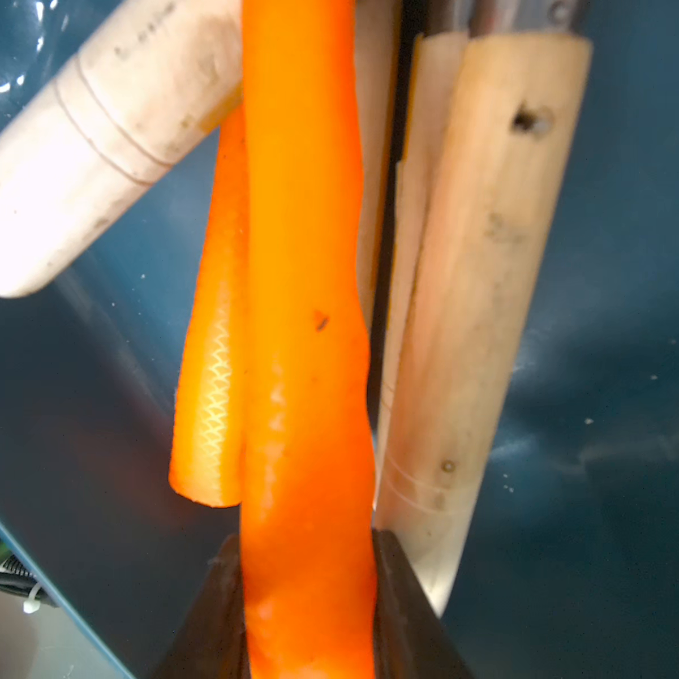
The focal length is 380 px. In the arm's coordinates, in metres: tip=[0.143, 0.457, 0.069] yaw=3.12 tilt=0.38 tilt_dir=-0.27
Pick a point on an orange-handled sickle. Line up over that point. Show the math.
Orange-handled sickle: at (209, 418)
Going straight down, the gripper lands at: (314, 553)
Error right in the picture ≈ -0.051 m
Error up in the picture ≈ 0.007 m
Picture right, in the arm's axes = (cos(yaw), sin(yaw)) = (cos(3.12), sin(3.12)) = (-1.000, 0.022)
Picture up, in the arm's axes = (-sin(yaw), cos(yaw)) = (-0.022, -1.000)
Move = error right * picture right + error up * picture up = -0.051 * (-1.000, 0.022) + 0.007 * (-0.022, -1.000) = (0.051, -0.008) m
Goal = tip + move = (0.143, 0.457) + (0.051, -0.008) = (0.194, 0.449) m
Distance to move = sqrt(0.051^2 + (-0.008)^2) = 0.052 m
Lined up already (within 0.02 m)? 0.052 >= 0.02, so no
